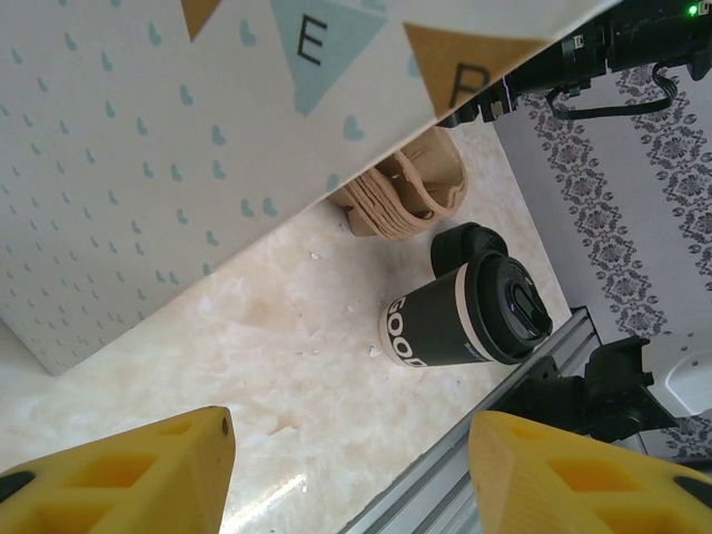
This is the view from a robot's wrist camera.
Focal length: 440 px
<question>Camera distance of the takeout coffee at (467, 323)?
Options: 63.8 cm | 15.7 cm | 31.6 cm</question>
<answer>31.6 cm</answer>
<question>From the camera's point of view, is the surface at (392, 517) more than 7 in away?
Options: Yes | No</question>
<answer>Yes</answer>
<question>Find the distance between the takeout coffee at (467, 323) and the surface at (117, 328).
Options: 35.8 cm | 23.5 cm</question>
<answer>23.5 cm</answer>
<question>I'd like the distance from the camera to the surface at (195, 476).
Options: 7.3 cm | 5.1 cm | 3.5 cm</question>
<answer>7.3 cm</answer>
